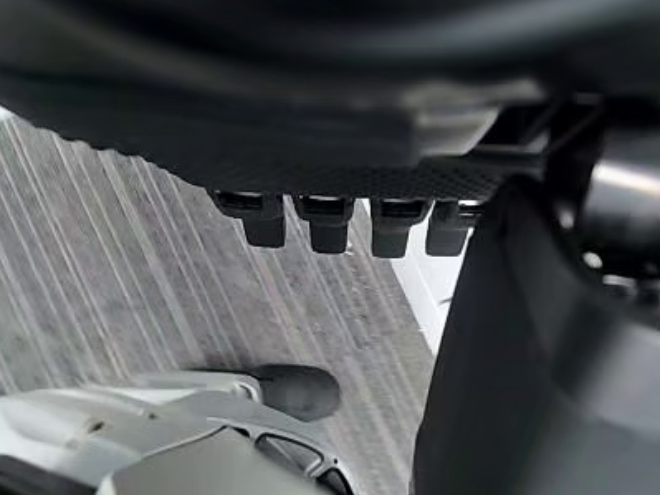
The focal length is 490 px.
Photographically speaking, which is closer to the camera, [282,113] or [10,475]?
[282,113]

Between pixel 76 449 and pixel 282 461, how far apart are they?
5.2 centimetres

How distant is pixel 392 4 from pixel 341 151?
20mm

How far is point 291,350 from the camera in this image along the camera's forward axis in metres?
0.620

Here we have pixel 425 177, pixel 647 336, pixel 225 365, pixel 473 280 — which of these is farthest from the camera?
pixel 225 365

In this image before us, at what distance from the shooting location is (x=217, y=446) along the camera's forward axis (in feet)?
0.332

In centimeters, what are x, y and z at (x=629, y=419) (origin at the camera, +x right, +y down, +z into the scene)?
(2.6, 1.5, 4.0)

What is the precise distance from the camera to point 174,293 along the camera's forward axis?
0.622 m

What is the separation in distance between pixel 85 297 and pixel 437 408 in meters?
0.628

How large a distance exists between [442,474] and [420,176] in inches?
1.83

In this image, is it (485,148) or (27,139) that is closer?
(485,148)

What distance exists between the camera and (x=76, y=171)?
641 millimetres

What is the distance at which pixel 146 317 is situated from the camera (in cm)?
61.6

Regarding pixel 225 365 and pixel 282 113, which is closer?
pixel 282 113

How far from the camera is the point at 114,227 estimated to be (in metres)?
0.633

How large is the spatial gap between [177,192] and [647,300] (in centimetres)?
64.4

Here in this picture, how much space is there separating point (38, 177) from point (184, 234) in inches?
7.20

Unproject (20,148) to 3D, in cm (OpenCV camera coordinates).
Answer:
(-37.3, -11.8, 64.0)

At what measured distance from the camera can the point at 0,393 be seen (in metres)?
0.591

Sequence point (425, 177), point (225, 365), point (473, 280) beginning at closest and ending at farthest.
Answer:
1. point (473, 280)
2. point (425, 177)
3. point (225, 365)

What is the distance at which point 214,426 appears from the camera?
15.7 cm

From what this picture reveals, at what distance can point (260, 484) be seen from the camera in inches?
3.76

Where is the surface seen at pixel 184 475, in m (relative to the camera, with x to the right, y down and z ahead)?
(-0.026, 0.041, 0.087)
